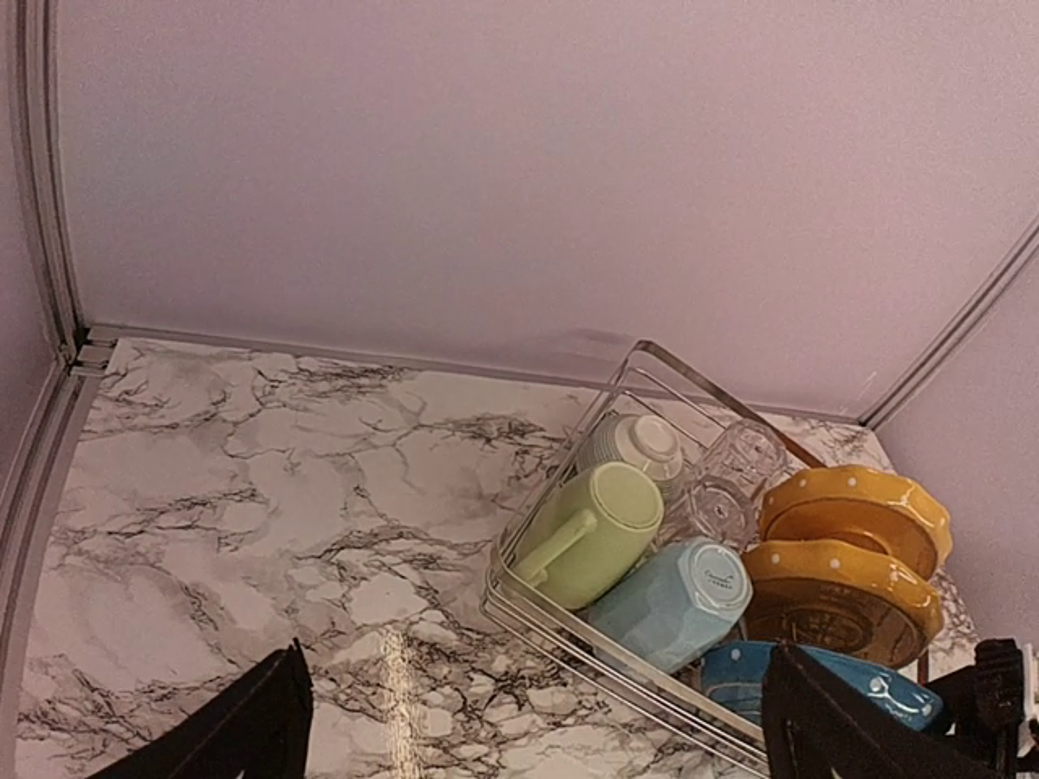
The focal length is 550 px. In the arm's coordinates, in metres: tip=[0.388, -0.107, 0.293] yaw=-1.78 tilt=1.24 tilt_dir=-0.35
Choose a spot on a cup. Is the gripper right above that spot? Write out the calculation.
Cup: pixel (593, 533)
Going straight down, the gripper lands: below the image
Error right in the image ≈ 0.110 m
Error up in the image ≈ 0.153 m
Image right, in the arm's axes = (cos(yaw), sin(yaw)) = (cos(-1.78), sin(-1.78)) = (-0.208, -0.978)
Image up, in the arm's axes = (-sin(yaw), cos(yaw)) = (0.978, -0.208)
Move = error right · image right + error up · image up = 0.110 · (-0.208, -0.978) + 0.153 · (0.978, -0.208) = (0.127, -0.139) m
New position = tip + move = (0.388, -0.107) + (0.127, -0.139) = (0.515, -0.246) m
Distance to move = √(0.127² + (-0.139)²) = 0.188 m
Lined up (within 0.02 m)? 0.188 ≥ 0.02, so no
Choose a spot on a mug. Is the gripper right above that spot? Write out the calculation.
Mug: pixel (674, 604)
Going straight down, the gripper lands: below the image
Error right in the image ≈ 0.160 m
Error up in the image ≈ 0.105 m
Image right, in the arm's axes = (cos(yaw), sin(yaw)) = (cos(-1.78), sin(-1.78)) = (-0.208, -0.978)
Image up, in the arm's axes = (-sin(yaw), cos(yaw)) = (0.978, -0.208)
Move = error right · image right + error up · image up = 0.160 · (-0.208, -0.978) + 0.105 · (0.978, -0.208) = (0.069, -0.178) m
New position = tip + move = (0.388, -0.107) + (0.069, -0.178) = (0.457, -0.285) m
Distance to move = √(0.069² + (-0.178)²) = 0.191 m
Lined up (within 0.02 m)? 0.191 ≥ 0.02, so no
